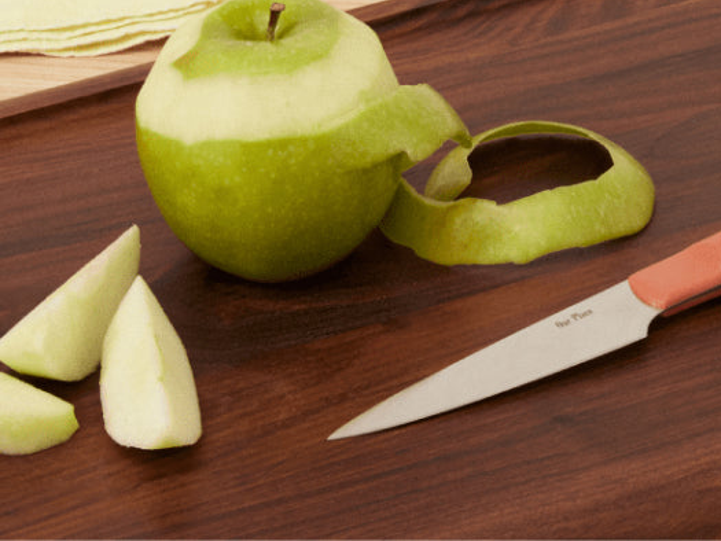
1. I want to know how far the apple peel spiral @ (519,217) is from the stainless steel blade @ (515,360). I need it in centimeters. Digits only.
5.8
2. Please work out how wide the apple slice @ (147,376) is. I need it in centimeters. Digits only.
2.5
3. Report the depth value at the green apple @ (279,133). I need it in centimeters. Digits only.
63.8
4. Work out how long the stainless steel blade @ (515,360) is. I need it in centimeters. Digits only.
9.7
